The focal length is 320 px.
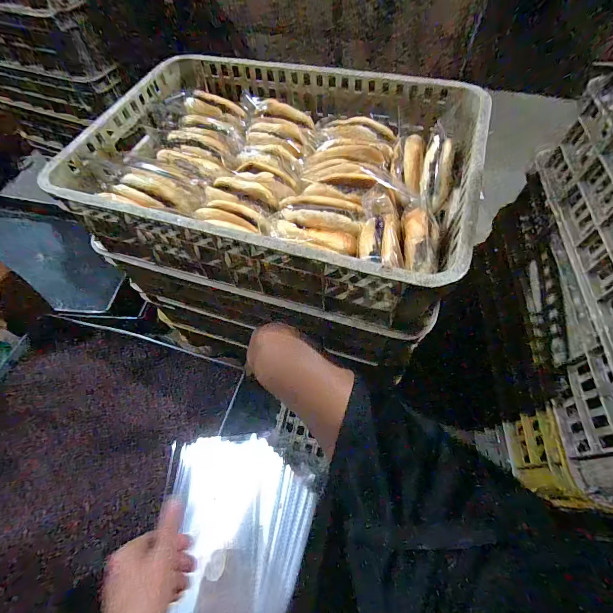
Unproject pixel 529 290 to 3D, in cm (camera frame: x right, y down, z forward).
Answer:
(42.3, -3.0, 61.7)

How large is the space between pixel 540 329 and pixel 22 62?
4.739ft

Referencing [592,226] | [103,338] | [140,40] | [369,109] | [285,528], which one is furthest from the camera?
[140,40]

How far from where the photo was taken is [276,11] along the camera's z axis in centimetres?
90.8

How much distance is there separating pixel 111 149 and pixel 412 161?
512 mm

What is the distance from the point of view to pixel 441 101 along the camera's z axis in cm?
54.6

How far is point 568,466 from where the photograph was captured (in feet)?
1.575

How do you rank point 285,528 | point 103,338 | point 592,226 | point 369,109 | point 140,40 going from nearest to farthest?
point 285,528
point 592,226
point 369,109
point 103,338
point 140,40

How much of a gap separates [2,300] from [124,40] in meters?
0.726

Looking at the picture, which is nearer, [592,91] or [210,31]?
[592,91]

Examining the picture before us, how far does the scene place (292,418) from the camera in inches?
19.72

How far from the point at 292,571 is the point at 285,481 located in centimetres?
10.3

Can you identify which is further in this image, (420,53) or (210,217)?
(420,53)

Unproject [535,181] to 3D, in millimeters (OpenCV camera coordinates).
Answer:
(433, -237, 613)

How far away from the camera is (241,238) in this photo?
39.9cm

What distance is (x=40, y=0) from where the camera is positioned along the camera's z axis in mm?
715

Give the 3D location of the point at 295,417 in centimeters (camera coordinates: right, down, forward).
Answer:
(-1.8, 17.2, 50.3)

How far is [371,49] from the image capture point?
2.995 ft

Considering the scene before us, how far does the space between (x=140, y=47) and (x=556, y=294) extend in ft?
3.784

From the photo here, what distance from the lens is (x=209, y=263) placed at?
1.591ft

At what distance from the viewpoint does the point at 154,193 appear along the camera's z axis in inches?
20.75

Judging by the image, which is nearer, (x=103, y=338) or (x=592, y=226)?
(x=592, y=226)

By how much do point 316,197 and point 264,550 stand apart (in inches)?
19.85
